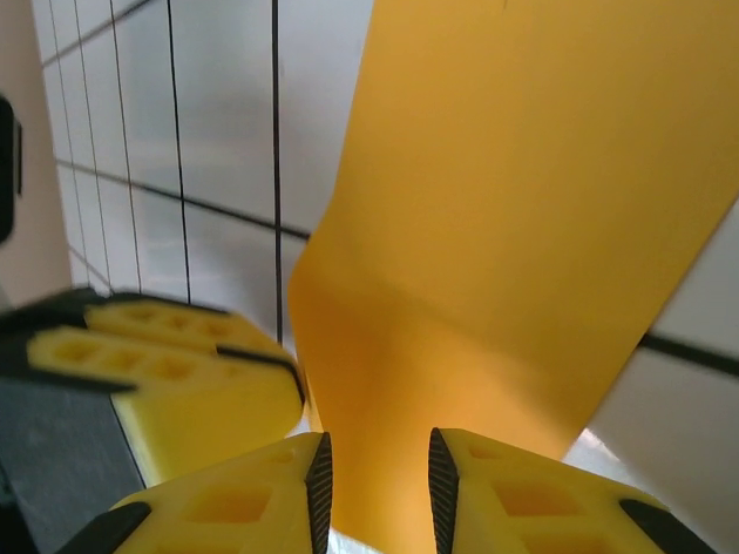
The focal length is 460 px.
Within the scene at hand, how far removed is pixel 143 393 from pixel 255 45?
0.131 m

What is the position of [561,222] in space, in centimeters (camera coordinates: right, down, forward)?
(3.8, -1.1, 9.2)

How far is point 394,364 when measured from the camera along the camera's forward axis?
0.448 ft

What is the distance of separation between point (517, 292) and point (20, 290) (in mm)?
668

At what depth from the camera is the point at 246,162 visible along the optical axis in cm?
18.8

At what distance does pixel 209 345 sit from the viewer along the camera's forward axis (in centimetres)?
12.2

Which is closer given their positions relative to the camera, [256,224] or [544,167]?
[544,167]

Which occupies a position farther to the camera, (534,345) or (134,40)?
(134,40)

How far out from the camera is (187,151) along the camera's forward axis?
9.17 inches

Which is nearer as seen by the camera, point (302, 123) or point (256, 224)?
point (302, 123)

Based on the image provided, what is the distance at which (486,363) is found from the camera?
0.366 feet

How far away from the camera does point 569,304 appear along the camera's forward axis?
3.68 inches

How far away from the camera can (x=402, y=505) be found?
0.143 meters

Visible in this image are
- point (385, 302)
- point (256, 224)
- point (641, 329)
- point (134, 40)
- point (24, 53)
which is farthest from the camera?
point (24, 53)

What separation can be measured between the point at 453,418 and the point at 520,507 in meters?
0.051

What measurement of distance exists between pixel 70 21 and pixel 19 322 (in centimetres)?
36.8

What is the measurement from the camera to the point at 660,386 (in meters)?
0.083

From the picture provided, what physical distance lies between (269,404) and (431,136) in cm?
7.6

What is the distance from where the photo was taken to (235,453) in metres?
0.106

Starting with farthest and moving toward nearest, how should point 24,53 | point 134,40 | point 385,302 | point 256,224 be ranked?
point 24,53 > point 134,40 > point 256,224 > point 385,302

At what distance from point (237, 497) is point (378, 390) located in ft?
0.251

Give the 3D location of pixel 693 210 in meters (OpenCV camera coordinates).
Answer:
(0.053, -0.011, 0.075)

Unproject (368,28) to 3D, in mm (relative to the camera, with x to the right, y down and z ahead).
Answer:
(0, -66, 124)
